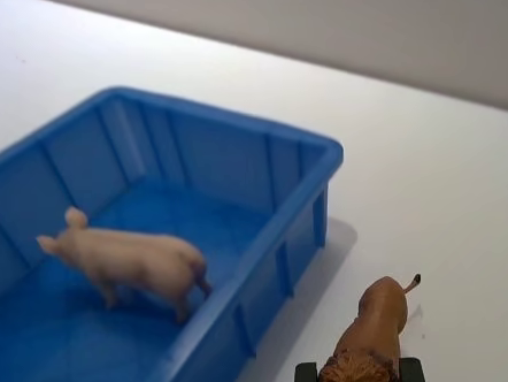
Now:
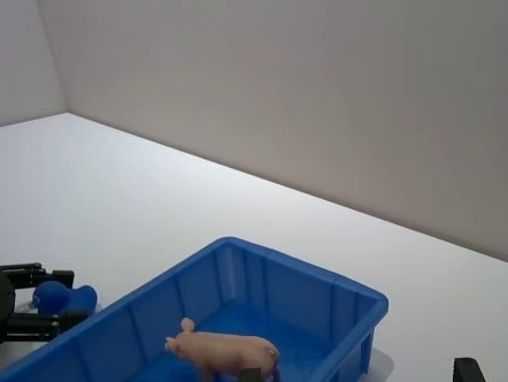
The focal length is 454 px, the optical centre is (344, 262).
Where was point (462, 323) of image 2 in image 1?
[434, 178]
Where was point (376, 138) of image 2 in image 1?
out of view
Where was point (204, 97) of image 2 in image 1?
out of view
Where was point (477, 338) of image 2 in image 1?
[454, 193]
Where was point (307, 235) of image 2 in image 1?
[232, 93]
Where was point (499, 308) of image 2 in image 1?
[475, 157]
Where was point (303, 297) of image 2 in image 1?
[231, 159]
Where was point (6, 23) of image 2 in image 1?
out of view
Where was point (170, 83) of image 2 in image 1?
out of view
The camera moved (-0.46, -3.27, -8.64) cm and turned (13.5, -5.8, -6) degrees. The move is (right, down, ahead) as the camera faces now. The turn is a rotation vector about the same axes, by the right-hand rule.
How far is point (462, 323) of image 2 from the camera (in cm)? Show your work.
Match in image 1: (434, 178)
Lens distortion: small
With the camera's turn undone = (434, 178) rotated by (-13.5, 5.8, 6) degrees = (484, 297)
Shift in y = 297 - 323 = -26 px
Pixels from centre = 297 - 262 = 35 px
Depth = (focal length * move down - pixels from centre * move ahead) / shift = (454 * (-3.27) - 35 * (-8.64)) / (-26) = (-1484.58 - (-302.4)) / (-26) = -1182.18 / (-26) = 45.5 cm
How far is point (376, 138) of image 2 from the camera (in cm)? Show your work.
Match in image 1: out of view, so can't triangulate
Depth ≈ 58.4 cm
